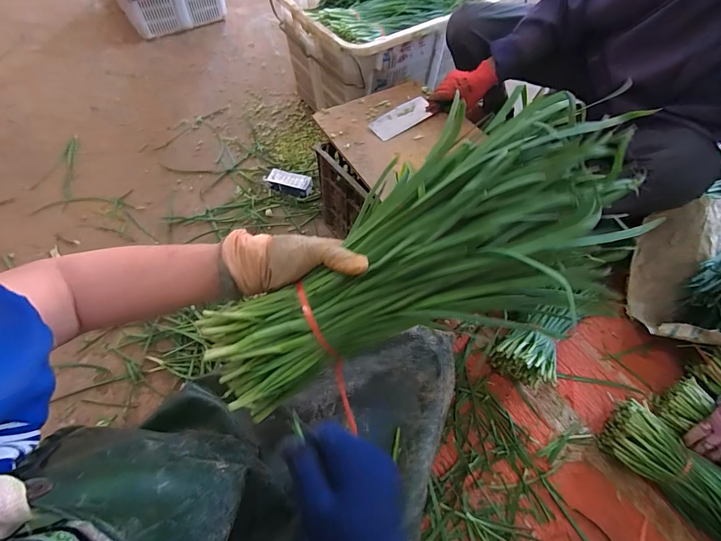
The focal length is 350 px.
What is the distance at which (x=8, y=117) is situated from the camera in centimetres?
129.9

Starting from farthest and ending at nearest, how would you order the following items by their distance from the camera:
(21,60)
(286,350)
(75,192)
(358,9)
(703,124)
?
1. (21,60)
2. (75,192)
3. (358,9)
4. (703,124)
5. (286,350)

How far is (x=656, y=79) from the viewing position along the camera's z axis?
68.3 cm

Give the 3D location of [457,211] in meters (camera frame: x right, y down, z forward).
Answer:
(0.087, -0.053, 0.315)

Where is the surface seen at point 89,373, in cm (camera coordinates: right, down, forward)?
(-64.2, 24.4, 83.7)

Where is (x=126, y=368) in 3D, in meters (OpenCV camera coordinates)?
(-0.558, 0.233, 0.841)

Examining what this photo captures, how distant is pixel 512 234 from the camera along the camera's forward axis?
0.32 m

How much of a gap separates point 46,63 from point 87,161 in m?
0.63

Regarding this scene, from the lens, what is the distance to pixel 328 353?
0.33 meters

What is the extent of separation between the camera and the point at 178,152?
1224 millimetres

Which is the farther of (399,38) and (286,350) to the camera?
(399,38)

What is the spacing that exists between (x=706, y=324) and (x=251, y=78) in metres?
1.69

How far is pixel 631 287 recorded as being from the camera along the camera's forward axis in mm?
941

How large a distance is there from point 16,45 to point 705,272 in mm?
2568

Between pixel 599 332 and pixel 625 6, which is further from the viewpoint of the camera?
pixel 599 332

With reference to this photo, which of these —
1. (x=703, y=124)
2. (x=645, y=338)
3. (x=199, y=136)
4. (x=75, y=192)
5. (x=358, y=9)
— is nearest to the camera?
(x=703, y=124)

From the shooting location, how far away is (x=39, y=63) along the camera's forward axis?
4.709ft

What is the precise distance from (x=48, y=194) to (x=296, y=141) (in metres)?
0.78

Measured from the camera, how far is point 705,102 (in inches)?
24.80

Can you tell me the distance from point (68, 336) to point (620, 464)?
0.99 meters

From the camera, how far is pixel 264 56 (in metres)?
1.50

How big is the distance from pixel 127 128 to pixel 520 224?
1.48 meters

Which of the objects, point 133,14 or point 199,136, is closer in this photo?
point 199,136
